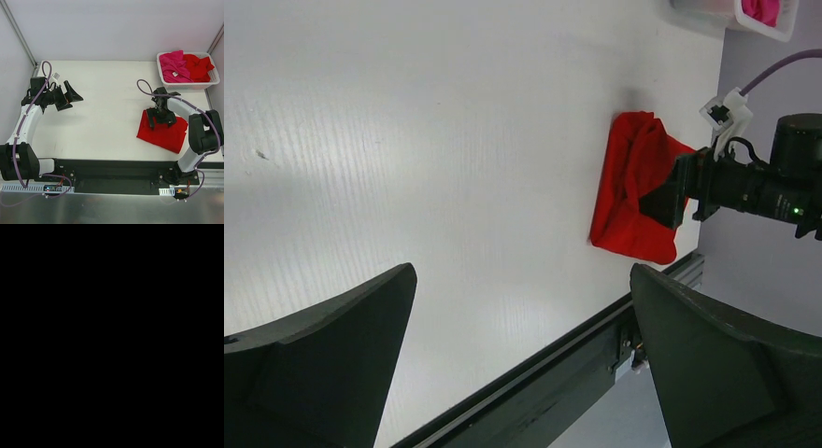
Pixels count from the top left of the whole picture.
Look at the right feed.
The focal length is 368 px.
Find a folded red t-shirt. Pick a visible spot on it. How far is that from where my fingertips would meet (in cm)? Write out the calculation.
Where the fingertips would meet: at (521, 272), depth ≈ 14.9 cm
Folded red t-shirt: at (630, 196), depth ≈ 50.1 cm
Ahead = object depth − fingertip depth = 50.1 − 14.9 = 35.2 cm
Right of the fingertips ≈ 14.5 cm
Down from the fingertips ≈ -6.3 cm
Total distance = √(ahead² + right² + down²) = √(35.2² + 14.5² + (-6.3)²) = 38.6 cm
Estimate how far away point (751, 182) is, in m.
0.432
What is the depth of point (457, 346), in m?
0.367
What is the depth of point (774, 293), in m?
0.815
